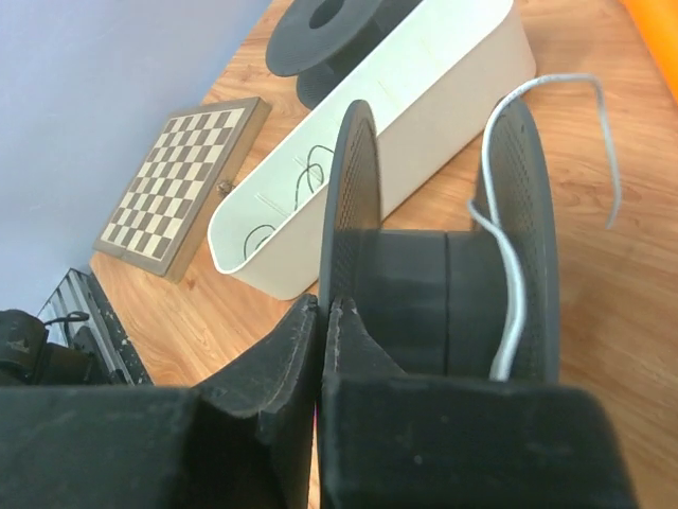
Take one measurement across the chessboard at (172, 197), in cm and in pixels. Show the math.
Real span ~ 28.6 cm
Edge pixels: (135, 265), (227, 101)
Span in the image = sqrt((227 - 135)**2 + (265 - 101)**2) = 188 px
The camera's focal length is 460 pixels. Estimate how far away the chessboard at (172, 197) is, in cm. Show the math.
Depth = focal length * real span / span in the image = 460 * 28.6 / 188 = 70.0 cm
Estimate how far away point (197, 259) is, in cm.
60.1
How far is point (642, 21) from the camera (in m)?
0.327
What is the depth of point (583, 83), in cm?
36.5
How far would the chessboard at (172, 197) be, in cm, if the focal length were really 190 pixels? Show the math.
Depth = focal length * real span / span in the image = 190 * 28.6 / 188 = 28.9 cm
